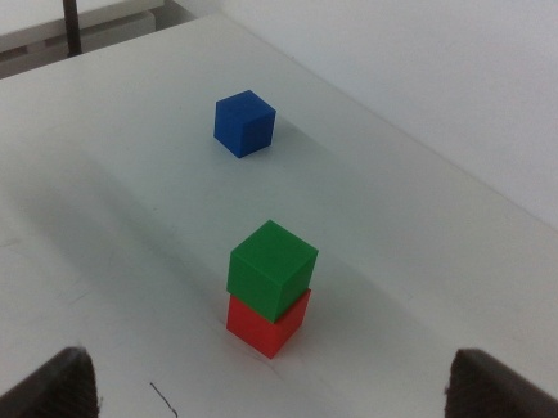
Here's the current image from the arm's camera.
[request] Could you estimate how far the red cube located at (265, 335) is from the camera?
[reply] Roughly 48.2 cm from the viewpoint.
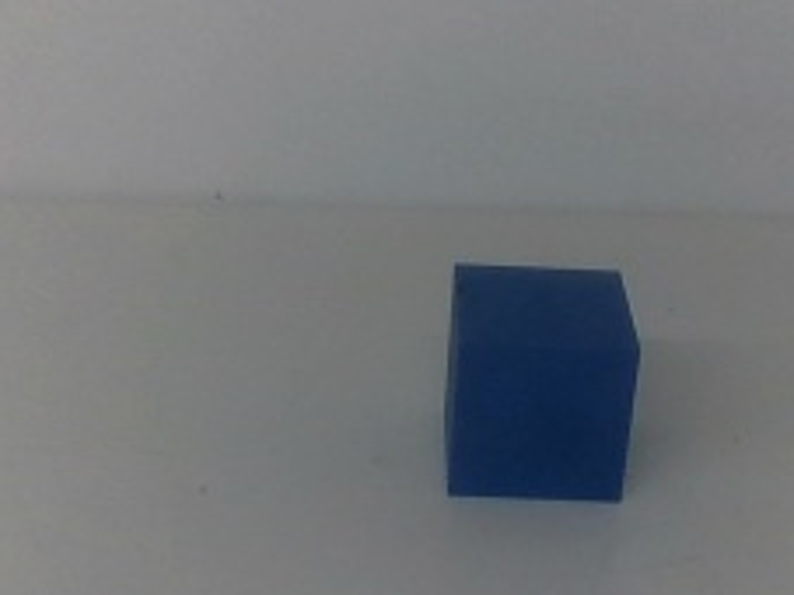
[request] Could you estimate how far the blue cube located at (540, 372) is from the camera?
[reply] Roughly 43.8 cm from the viewpoint.
